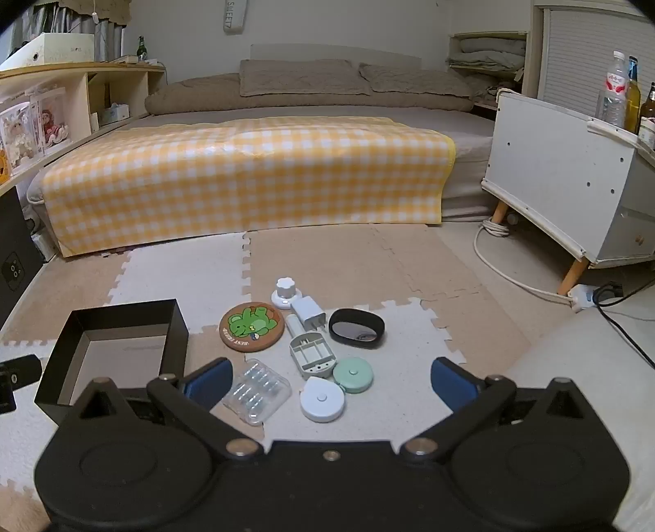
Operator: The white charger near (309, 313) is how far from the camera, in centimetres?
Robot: 44.2 cm
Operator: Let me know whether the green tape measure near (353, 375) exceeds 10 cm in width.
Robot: no
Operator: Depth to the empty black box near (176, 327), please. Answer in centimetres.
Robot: 36.6 cm
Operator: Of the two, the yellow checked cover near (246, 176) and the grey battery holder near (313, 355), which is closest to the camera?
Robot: the grey battery holder
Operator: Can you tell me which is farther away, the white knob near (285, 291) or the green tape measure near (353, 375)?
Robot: the white knob
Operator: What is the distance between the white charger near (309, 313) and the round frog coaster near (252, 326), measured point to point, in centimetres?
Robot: 8.7 cm
